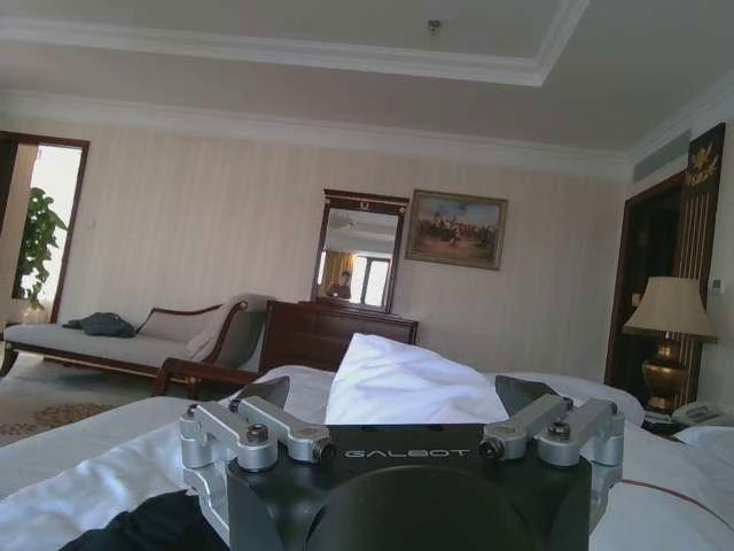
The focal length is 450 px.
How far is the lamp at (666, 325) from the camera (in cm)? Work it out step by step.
Real span: about 54.2 cm
Edge pixels: (652, 278), (684, 380)
Span in the image = sqrt((684 - 652)^2 + (380 - 278)^2) = 107 px
Depth = focal length * real span / span in the image = 450 * 54.2 / 107 = 227.9 cm
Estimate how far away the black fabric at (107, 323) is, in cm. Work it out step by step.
Real span: about 52.7 cm
Edge pixels: (67, 322), (131, 325)
Span in the image = sqrt((131 - 67)^2 + (325 - 322)^2) = 64 px
Depth = focal length * real span / span in the image = 450 * 52.7 / 64 = 370.5 cm
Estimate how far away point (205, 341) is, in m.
3.271
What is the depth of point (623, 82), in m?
2.685
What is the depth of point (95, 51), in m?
3.204
